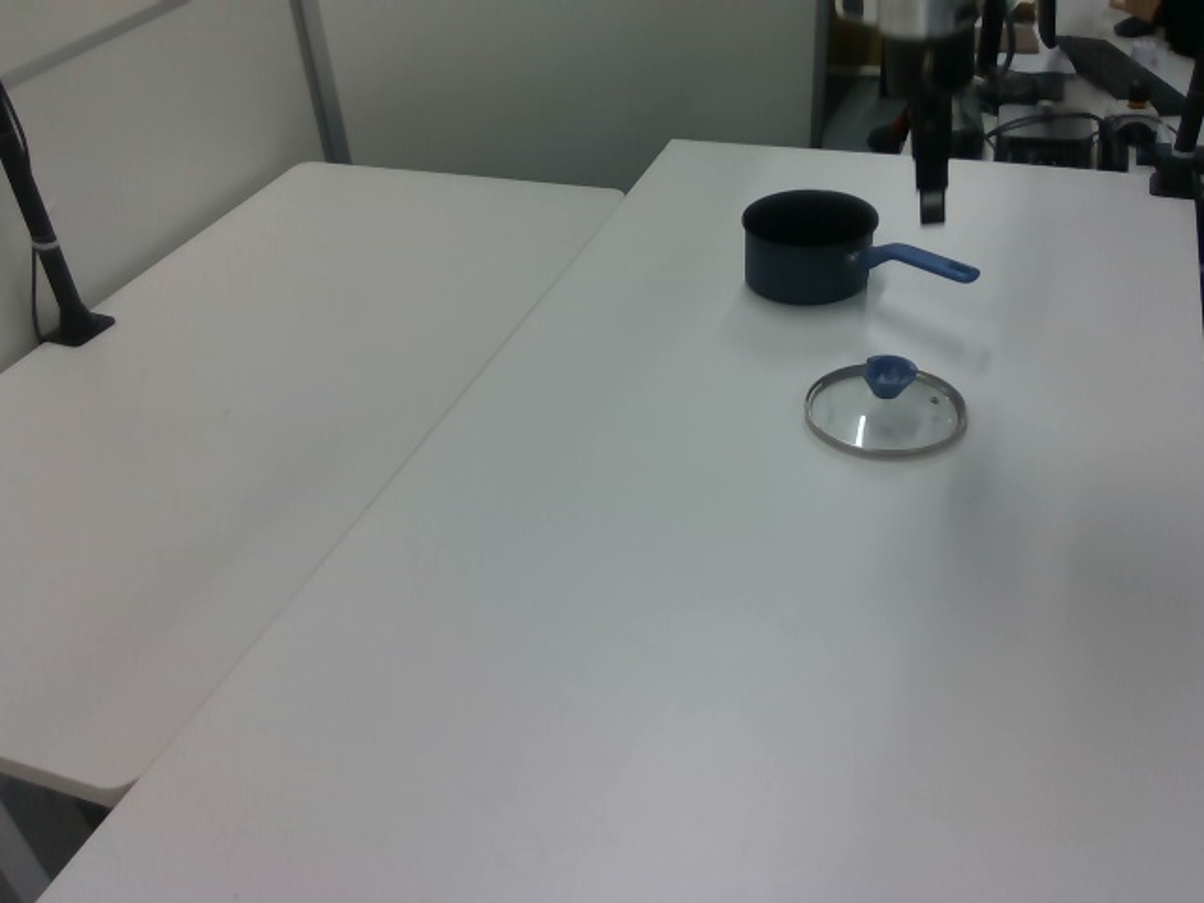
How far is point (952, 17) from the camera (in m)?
0.944
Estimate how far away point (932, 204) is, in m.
1.032
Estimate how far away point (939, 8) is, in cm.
93.8
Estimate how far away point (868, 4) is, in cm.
98.3
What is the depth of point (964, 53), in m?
0.976
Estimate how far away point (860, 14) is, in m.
1.004
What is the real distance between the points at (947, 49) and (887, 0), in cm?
6.6
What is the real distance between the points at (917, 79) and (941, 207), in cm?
11.8
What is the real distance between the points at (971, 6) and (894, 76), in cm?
8.2
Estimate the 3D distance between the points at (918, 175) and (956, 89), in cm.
7.8
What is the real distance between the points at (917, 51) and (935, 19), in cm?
3.4
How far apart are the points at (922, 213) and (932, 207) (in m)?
0.014
